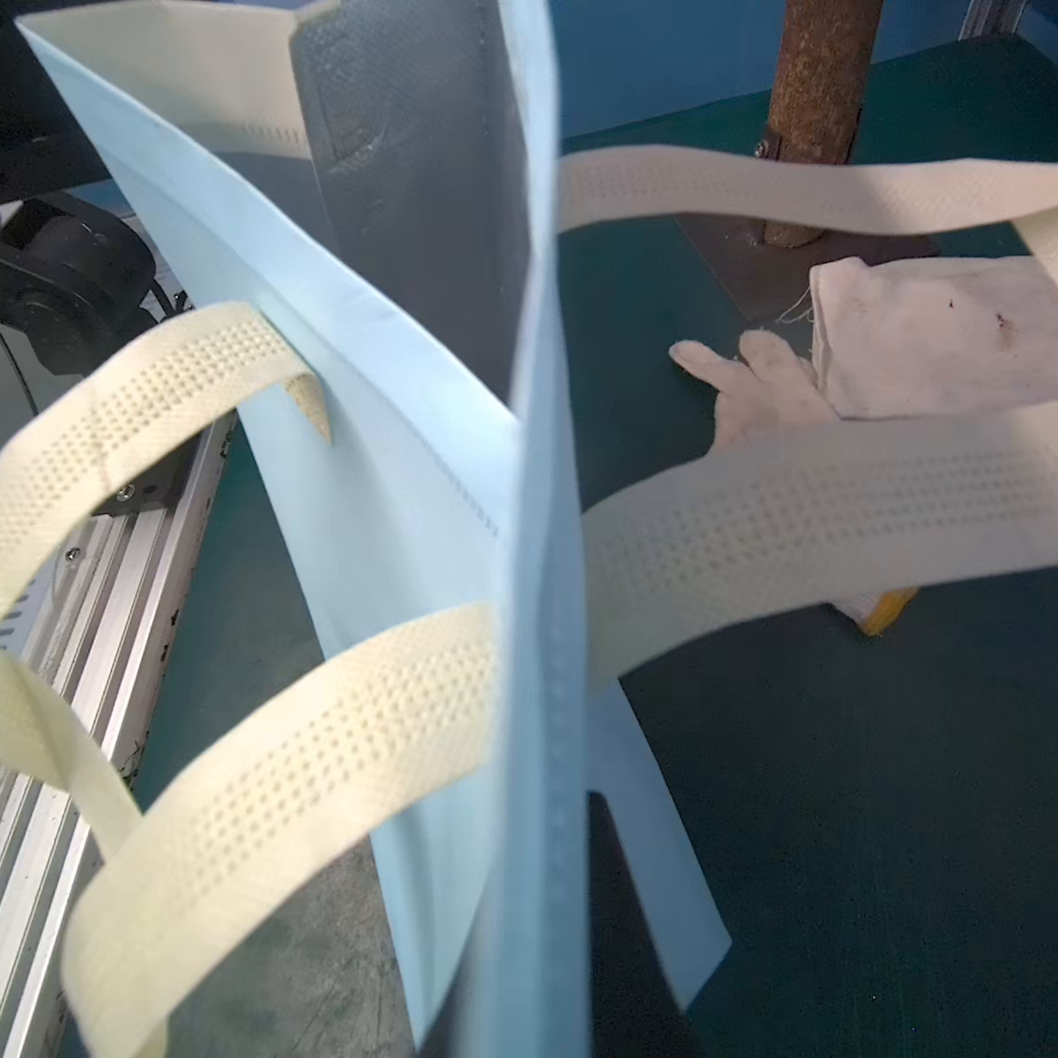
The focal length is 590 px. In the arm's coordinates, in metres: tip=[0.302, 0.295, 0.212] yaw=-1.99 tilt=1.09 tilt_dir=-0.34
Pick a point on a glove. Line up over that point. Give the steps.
Glove: pixel (769, 387)
Where the gripper would land: (600, 915)
Gap right in the image ≈ 0.123 m
Gap up in the image ≈ 0.264 m
Image right, in the arm's axes = (cos(yaw), sin(yaw)) = (cos(-1.99), sin(-1.99)) = (-0.407, -0.913)
Image up, in the arm's axes = (-sin(yaw), cos(yaw)) = (0.913, -0.407)
Move = gap right × image right + gap up × image up = 0.123 × (-0.407, -0.913) + 0.264 × (0.913, -0.407) = (0.191, -0.220) m
Goal = tip + move = (0.302, 0.295) + (0.191, -0.220) = (0.493, 0.075) m
Distance to move = √(0.191² + (-0.220)²) = 0.291 m
Lined up already (within 0.02 m)? 0.291 ≥ 0.02, so no
